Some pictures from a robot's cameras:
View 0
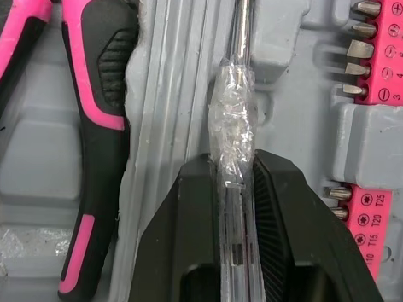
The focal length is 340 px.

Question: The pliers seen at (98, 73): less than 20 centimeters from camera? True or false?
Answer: True

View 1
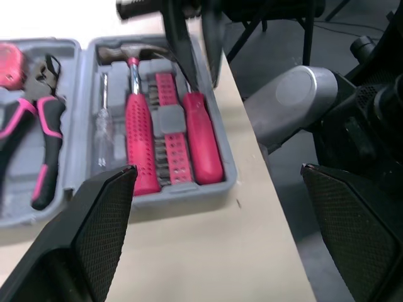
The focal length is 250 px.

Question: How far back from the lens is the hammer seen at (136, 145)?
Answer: Approx. 20.6 centimeters

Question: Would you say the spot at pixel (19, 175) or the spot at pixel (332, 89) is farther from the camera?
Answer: The spot at pixel (332, 89)

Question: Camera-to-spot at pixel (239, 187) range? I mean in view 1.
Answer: Approx. 20.6 centimeters

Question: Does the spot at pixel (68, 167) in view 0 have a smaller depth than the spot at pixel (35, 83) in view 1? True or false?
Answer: True

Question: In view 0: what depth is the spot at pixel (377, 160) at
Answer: Approx. 11.9 centimeters

